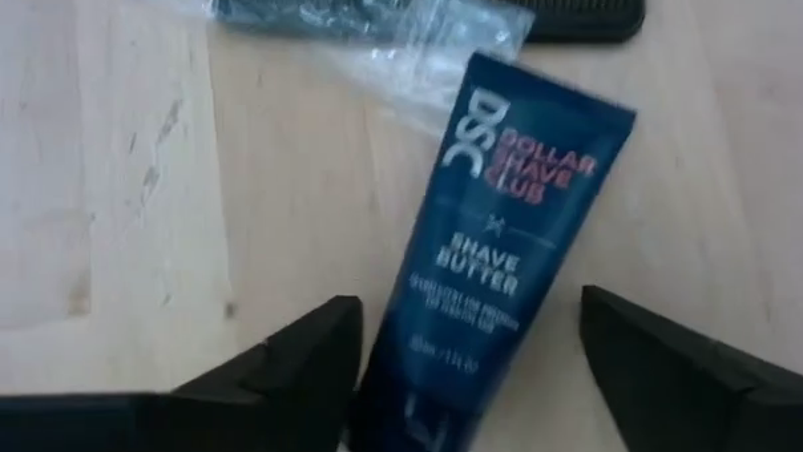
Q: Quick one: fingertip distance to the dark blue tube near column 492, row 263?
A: I estimate 0.024 m.
